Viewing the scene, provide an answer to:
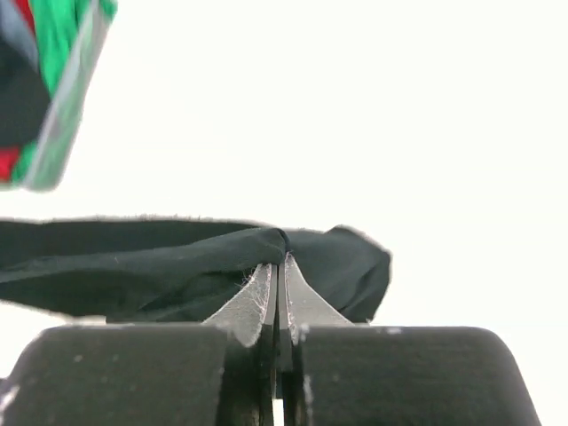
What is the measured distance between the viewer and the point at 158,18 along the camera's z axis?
70.5cm

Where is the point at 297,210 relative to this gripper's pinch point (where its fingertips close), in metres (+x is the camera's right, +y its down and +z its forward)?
(0.026, -0.026, 0.400)

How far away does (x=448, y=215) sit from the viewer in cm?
51.7

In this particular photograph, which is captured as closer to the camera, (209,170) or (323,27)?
(209,170)

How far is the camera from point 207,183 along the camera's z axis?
583mm

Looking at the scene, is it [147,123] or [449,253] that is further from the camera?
[147,123]

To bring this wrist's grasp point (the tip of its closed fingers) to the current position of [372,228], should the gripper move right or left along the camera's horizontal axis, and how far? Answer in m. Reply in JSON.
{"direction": "right", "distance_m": 0.138}

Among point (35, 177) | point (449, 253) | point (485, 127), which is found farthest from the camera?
point (35, 177)

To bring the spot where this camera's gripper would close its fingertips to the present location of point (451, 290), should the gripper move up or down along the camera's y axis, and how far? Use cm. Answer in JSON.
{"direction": "down", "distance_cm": 8.8}

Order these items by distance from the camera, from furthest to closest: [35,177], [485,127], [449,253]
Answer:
[35,177], [485,127], [449,253]

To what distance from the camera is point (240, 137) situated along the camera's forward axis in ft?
1.970

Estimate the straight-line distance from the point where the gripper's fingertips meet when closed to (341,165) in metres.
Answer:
0.435

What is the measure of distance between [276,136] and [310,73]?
137 mm

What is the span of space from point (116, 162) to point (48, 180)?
0.129 metres

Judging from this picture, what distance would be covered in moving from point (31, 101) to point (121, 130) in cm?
15.3

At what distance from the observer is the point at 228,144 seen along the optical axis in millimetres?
599

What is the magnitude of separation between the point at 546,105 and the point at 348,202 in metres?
0.354

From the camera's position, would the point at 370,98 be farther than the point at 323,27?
No

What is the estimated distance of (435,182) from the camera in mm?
533

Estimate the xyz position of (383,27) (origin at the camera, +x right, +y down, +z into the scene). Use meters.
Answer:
(0.185, -0.342, 0.628)

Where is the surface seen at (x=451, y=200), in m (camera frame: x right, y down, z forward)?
(0.256, -0.021, 0.523)

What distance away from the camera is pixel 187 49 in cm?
67.2

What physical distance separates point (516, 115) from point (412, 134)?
16.5 centimetres

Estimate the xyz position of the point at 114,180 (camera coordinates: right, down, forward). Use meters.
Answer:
(-0.297, -0.059, 0.608)

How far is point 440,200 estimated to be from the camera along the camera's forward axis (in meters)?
0.525

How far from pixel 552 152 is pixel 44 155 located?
83.9 cm

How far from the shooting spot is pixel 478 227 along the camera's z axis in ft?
1.660
